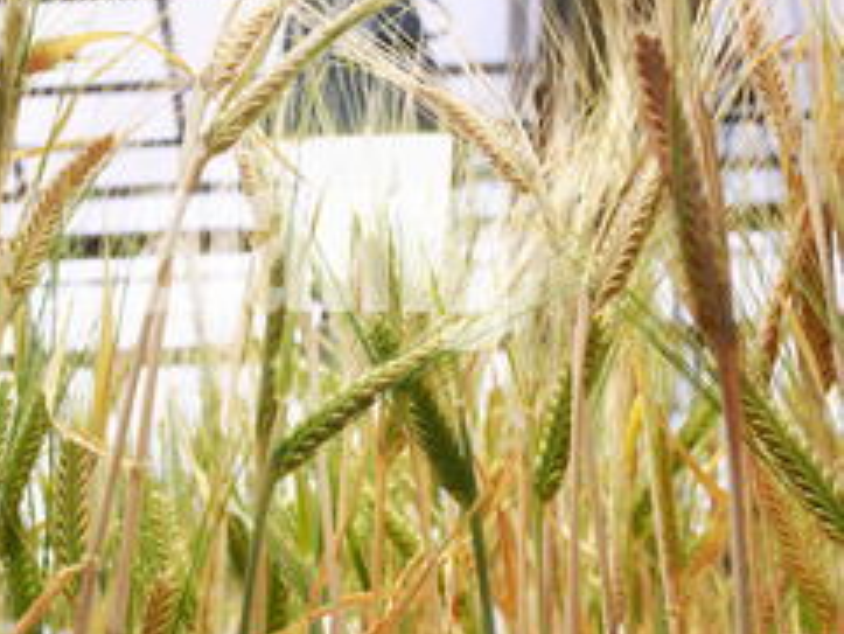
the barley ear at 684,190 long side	9 centimetres
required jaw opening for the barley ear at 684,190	1 centimetre
